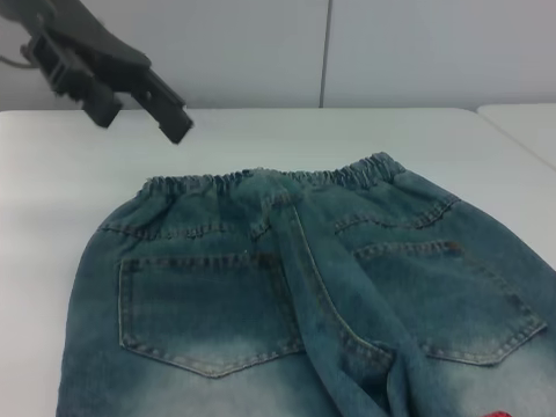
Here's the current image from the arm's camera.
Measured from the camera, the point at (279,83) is 0.82 m away.
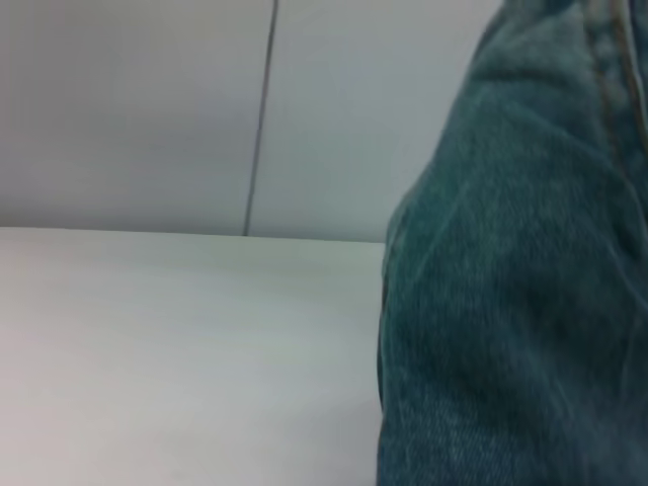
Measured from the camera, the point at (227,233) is 0.61 m away.
